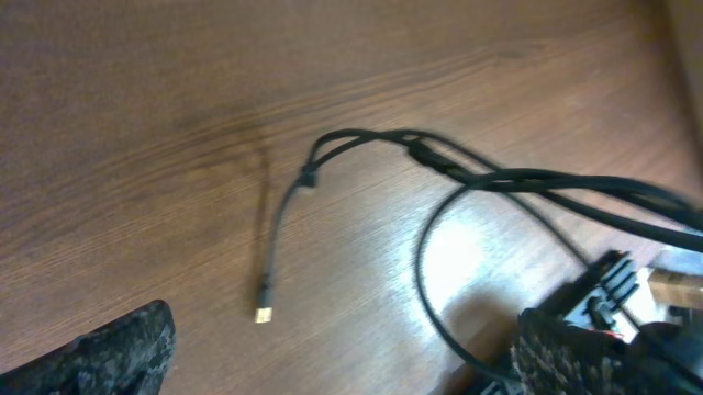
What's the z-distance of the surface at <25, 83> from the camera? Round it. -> 25 centimeters
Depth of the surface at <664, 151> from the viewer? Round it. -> 61 centimeters
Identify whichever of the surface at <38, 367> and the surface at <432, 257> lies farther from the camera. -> The surface at <432, 257>
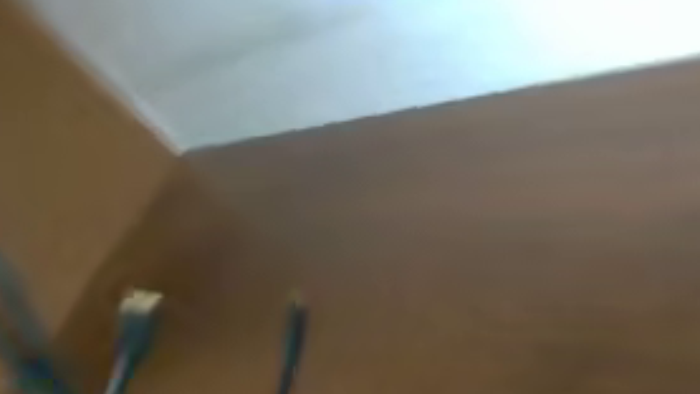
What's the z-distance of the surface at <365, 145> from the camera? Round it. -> 86 centimeters
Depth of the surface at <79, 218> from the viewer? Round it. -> 108 centimeters
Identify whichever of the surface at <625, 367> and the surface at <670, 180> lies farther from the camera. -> The surface at <670, 180>
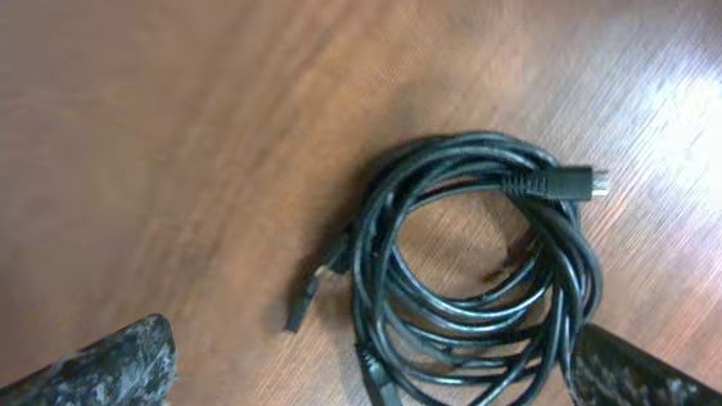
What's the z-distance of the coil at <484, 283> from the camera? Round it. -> 22 centimeters
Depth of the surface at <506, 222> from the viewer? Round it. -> 22 centimeters
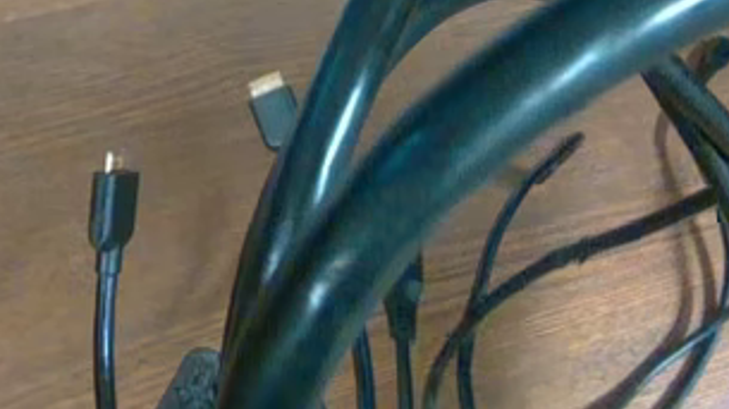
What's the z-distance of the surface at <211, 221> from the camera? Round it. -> 46 centimeters
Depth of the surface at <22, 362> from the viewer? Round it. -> 41 centimeters
